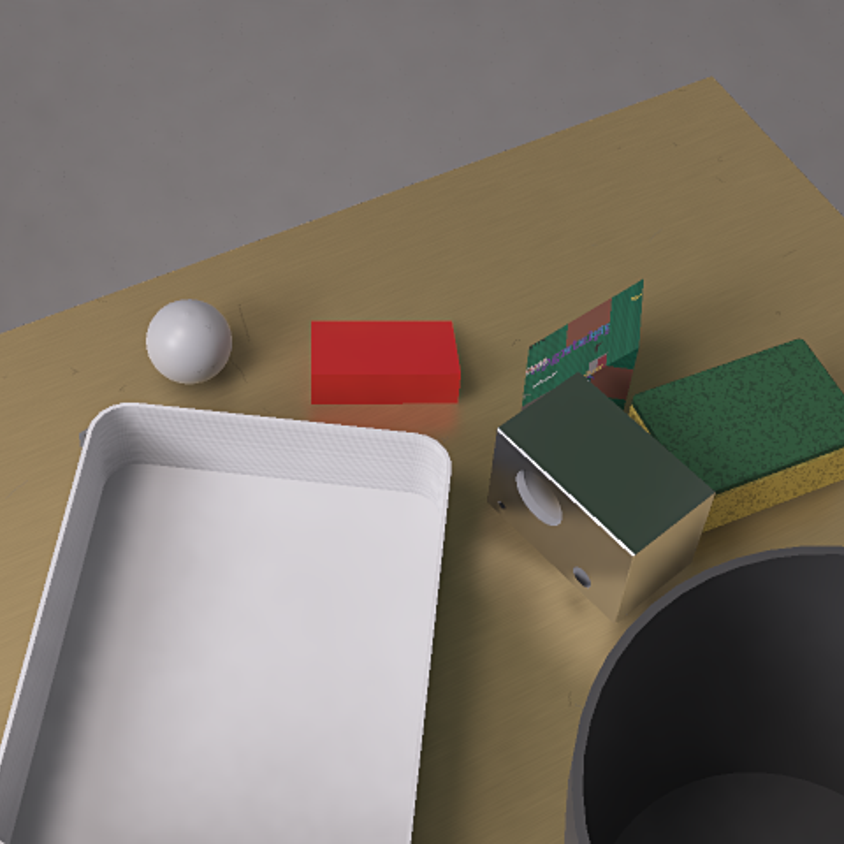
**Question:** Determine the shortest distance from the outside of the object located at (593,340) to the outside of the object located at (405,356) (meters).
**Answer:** 0.03 meters

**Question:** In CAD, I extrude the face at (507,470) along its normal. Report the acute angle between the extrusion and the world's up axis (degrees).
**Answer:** 90°

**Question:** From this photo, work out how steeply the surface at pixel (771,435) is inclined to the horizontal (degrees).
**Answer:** 0°

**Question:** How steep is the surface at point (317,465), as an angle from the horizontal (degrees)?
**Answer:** 90°

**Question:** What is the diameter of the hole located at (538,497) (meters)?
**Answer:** 0.03 meters

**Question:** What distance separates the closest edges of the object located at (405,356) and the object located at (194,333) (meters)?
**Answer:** 0.04 meters

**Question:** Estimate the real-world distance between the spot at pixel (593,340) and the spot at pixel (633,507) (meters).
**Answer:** 0.11 meters

